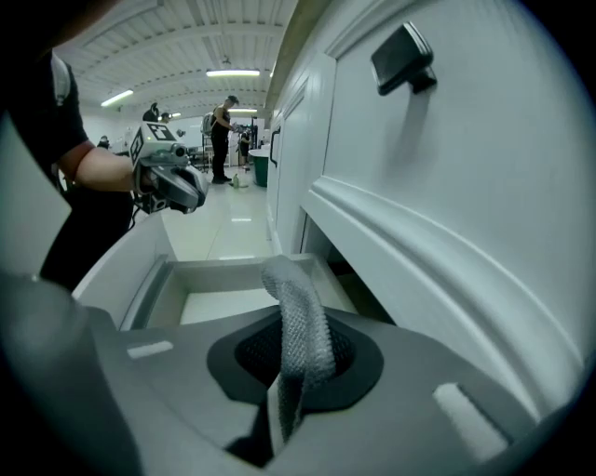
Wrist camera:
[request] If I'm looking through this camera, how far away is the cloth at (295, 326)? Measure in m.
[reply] 0.077 metres
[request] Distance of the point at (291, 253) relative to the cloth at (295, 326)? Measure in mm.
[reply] 175 millimetres
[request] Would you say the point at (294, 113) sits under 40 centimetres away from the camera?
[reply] yes
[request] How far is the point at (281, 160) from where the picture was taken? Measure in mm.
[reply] 349 millimetres
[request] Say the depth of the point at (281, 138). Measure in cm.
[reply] 33.7 centimetres
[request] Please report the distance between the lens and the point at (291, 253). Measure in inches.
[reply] 9.8 inches
